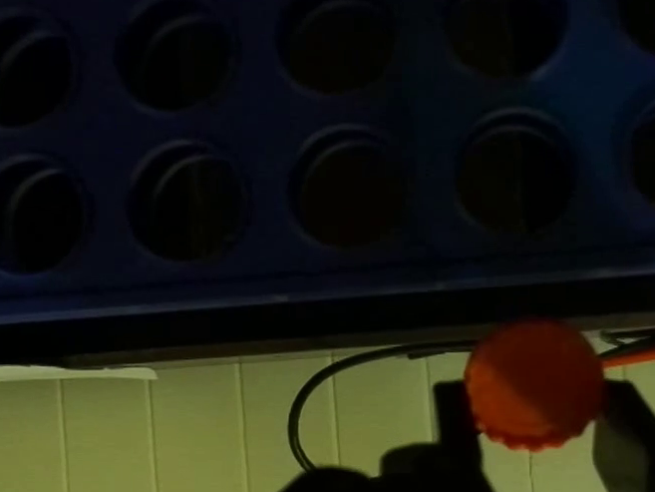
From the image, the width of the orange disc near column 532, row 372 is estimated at 29 millimeters.
